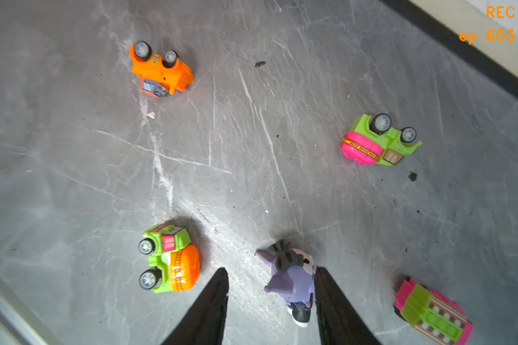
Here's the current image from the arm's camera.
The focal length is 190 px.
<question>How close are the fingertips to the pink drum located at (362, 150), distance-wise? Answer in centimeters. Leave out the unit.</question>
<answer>10.9</answer>
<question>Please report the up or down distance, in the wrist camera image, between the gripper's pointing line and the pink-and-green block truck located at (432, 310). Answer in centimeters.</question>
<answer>5.3 down</answer>
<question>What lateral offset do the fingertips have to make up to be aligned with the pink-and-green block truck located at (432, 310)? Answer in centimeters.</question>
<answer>11.0 right</answer>
